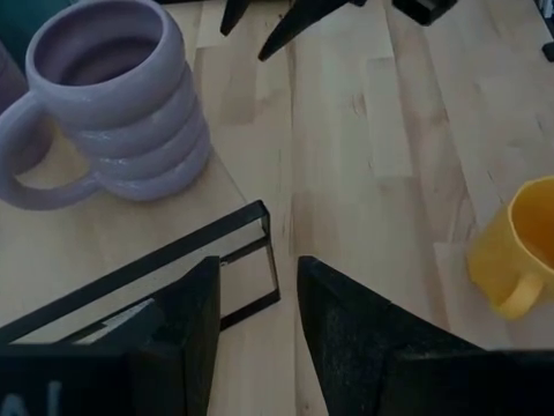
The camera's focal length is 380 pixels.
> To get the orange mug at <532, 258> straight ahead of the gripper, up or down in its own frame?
Down.
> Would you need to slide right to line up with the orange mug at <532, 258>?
Yep.
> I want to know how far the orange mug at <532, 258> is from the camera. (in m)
Approx. 0.258 meters.
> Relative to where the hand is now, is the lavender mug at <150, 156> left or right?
Left.
